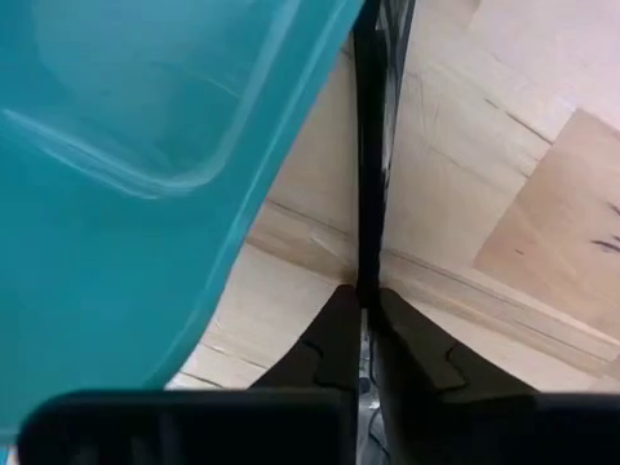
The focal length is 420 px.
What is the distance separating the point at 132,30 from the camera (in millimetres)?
90

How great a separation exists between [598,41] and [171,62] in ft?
0.300

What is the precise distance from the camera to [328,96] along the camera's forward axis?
93mm

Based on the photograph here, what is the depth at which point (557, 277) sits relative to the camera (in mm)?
106

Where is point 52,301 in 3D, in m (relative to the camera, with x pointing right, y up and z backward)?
(-0.068, -0.018, -0.114)

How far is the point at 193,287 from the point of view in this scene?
4.39 inches

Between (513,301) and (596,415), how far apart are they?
0.080 meters

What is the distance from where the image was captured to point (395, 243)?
0.343 feet

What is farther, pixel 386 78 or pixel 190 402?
pixel 386 78

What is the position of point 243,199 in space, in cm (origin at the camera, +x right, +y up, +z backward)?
(-1.6, 0.8, -10.3)

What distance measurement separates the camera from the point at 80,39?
91mm

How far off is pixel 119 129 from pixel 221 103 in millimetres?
25

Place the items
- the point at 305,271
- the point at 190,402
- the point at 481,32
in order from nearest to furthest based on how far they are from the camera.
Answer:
the point at 190,402, the point at 481,32, the point at 305,271

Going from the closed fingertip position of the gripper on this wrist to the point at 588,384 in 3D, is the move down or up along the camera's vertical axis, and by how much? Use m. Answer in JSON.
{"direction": "down", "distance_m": 0.025}

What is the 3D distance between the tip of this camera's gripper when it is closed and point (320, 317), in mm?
26

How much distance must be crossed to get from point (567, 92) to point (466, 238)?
0.129 ft

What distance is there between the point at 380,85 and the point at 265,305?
0.204 ft

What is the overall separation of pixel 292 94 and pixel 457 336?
7.7 centimetres

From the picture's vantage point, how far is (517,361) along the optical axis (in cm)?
11.5

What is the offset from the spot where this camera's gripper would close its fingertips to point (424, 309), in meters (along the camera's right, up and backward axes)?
(0.015, -0.001, -0.003)

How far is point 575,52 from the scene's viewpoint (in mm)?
87

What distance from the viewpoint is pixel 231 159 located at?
0.326ft

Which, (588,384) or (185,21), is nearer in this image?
(185,21)

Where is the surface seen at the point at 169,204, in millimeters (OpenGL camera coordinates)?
(-34, 7, -104)

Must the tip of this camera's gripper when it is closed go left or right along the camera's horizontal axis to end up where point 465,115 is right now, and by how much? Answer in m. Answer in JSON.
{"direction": "right", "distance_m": 0.020}

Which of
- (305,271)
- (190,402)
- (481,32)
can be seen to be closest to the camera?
(190,402)
